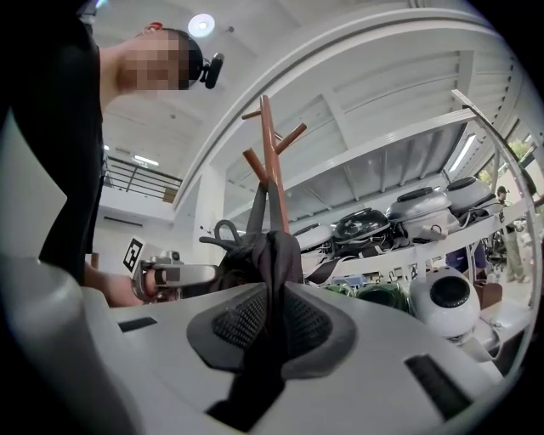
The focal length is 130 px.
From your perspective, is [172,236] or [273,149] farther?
[172,236]

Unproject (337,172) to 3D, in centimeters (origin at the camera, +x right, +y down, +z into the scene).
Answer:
(30.7, -22.5, 57.0)

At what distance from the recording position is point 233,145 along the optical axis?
4.180 ft

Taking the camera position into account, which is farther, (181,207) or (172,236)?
(172,236)

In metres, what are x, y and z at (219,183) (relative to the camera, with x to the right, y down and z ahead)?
(-0.665, -0.423, 1.491)

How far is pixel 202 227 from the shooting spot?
109.4cm

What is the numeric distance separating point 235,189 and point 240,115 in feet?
4.923

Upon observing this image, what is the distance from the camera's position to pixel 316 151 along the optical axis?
5.796ft

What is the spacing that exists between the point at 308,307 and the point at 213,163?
69.27 inches

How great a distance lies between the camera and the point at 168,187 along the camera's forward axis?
3152 mm

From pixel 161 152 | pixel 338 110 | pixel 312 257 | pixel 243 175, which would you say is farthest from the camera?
pixel 161 152

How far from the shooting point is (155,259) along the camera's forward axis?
0.168m

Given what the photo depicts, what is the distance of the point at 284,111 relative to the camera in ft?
3.255

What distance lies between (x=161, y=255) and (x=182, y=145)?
18.930 ft

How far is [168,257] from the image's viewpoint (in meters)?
0.200

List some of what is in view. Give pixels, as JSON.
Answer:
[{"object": "backpack", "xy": [270, 259]}]

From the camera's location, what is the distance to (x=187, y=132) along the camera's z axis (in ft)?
11.927

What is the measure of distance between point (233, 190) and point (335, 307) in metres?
2.644
